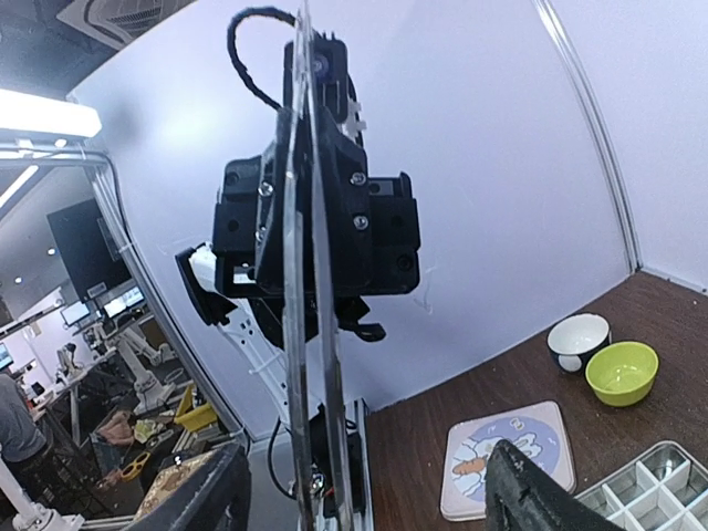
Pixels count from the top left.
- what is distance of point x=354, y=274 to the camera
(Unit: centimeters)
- 15cm
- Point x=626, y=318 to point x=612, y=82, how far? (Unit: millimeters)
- 470mm
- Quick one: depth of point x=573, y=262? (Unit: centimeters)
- 75cm
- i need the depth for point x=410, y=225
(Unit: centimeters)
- 18cm
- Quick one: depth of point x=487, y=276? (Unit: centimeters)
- 75cm
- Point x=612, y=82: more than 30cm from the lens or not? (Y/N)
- Y
